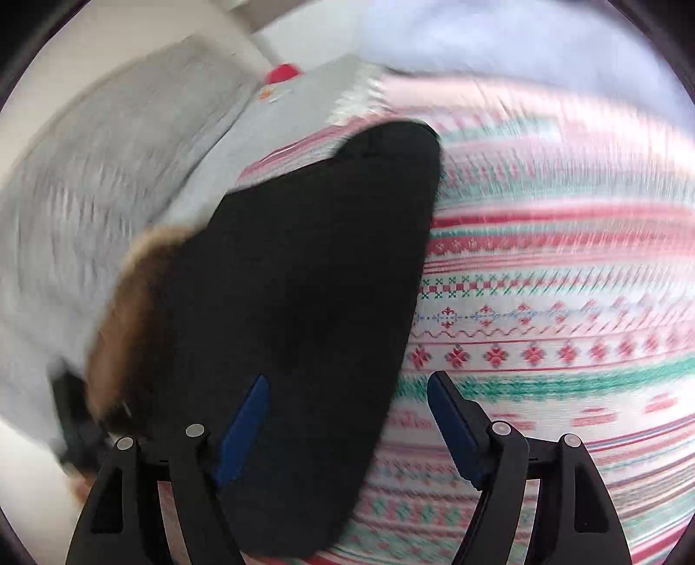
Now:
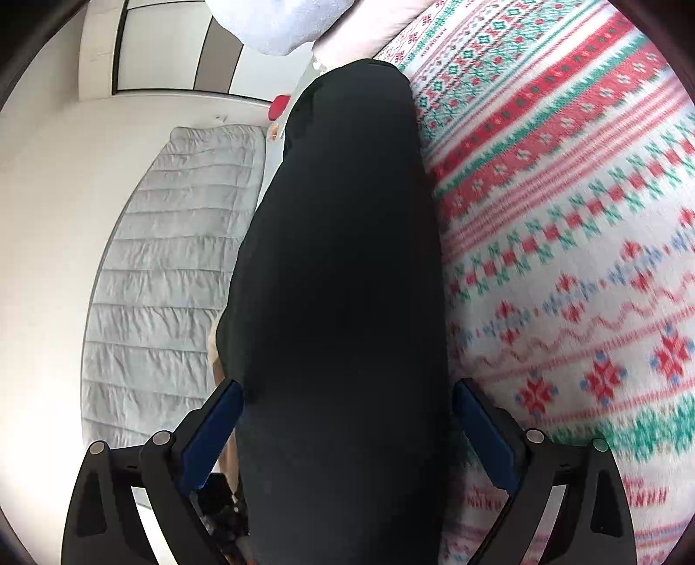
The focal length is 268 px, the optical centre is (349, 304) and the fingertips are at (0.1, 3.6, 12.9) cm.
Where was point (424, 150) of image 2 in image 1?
[433, 204]
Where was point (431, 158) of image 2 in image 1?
[435, 212]
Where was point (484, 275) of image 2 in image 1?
[442, 290]
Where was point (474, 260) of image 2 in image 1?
[438, 280]
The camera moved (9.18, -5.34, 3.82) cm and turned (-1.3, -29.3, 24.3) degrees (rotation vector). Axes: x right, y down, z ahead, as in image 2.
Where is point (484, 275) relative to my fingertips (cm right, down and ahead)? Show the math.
In image 1: (442, 290)
Lens distortion: small
Without the rotation = (442, 290) rotated by (1.3, 29.3, -24.3) degrees = (621, 188)
Parallax in x = 621 − 484 = 137 px
Pixels from centre = 621 − 349 = 272 px
Depth = (focal length × move right − pixels from centre × move ahead) ÷ parallax = (268 × 9.18 − 272 × 3.82) ÷ 137 = (2460.24 − 1039.04) ÷ 137 = 1421.2 ÷ 137 = 10.4 cm
Right of the camera ≈ 5.8 cm
Down from the camera ≈ -1.3 cm
Offset = (right, down, depth) − fingertips = (5.8, -1.3, 10.4) − (0.1, 3.6, 12.9) = (5.7, -4.9, -2.5) cm
Between the fingers? no
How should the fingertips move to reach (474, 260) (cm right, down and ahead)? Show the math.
In image 1: (438, 280)
Lens distortion: small
Without the rotation = (438, 280) rotated by (1.3, 29.3, -24.3) degrees = (607, 179)
Parallax in x = 607 − 474 = 133 px
Pixels from centre = 607 − 349 = 258 px
Depth = (focal length × move right − pixels from centre × move ahead) ÷ parallax = (268 × 9.18 − 258 × 3.82) ÷ 133 = (2460.24 − 985.56) ÷ 133 = 1474.68 ÷ 133 = 11.1 cm
Right of the camera ≈ 5.7 cm
Down from the camera ≈ -2.0 cm
Offset = (right, down, depth) − fingertips = (5.7, -2.0, 11.1) − (0.1, 3.6, 12.9) = (5.6, -5.6, -1.8) cm
Between the fingers? no
